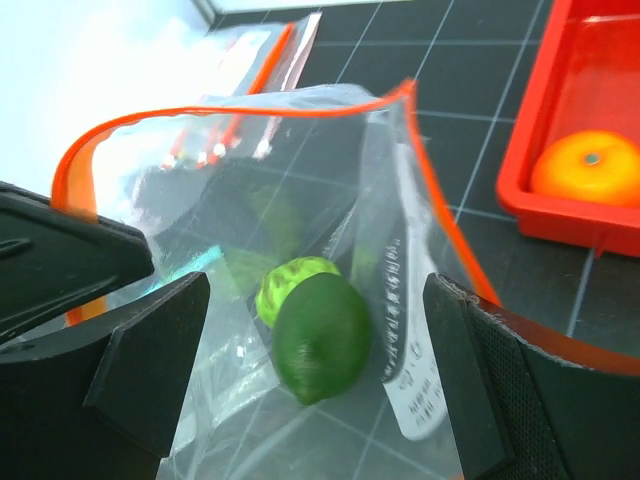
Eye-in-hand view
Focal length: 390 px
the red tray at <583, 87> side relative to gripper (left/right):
Right
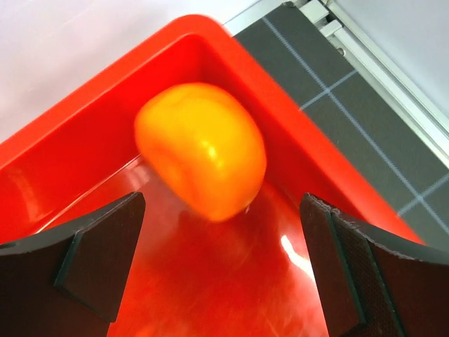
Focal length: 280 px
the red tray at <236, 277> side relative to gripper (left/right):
Right
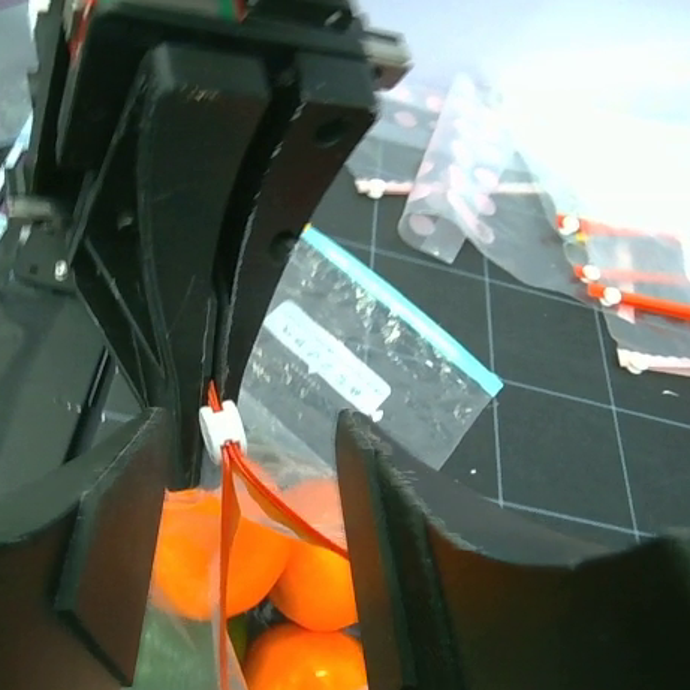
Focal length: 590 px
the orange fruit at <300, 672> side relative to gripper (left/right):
Right
